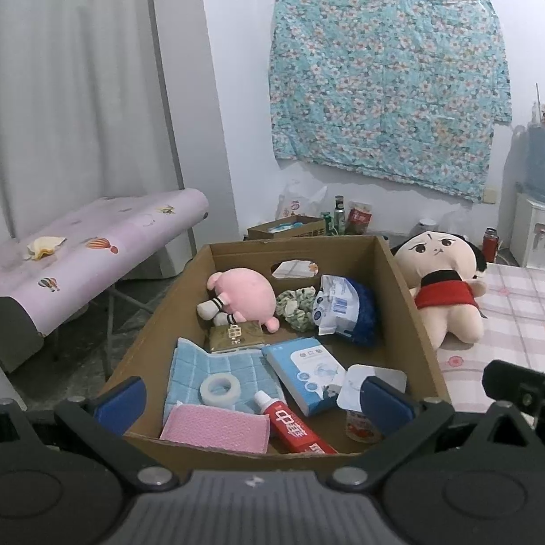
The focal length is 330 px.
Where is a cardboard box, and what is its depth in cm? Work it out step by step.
Location: (313, 227)
Endpoints: (248, 229), (324, 224)
Span in the image = sqrt((324 - 248)**2 + (229 - 224)**2) = 76 px
Actual span ~ 37.8 cm
Distance from the camera = focal length * actual span / span in the image = 330 * 37.8 / 76 = 164.1 cm
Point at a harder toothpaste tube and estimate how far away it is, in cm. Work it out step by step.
Location: (295, 434)
Endpoints: (281, 439), (300, 419)
Span in the image = sqrt((300 - 281)**2 + (439 - 419)**2) = 28 px
Actual span ~ 2.8 cm
Distance from the camera = focal length * actual span / span in the image = 330 * 2.8 / 28 = 33.0 cm
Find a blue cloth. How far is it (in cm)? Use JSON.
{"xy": [396, 91], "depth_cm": 137.7}
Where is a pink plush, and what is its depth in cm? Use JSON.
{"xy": [244, 293], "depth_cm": 49.1}
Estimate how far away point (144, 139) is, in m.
1.331
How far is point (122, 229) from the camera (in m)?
0.886
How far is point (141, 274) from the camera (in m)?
1.678
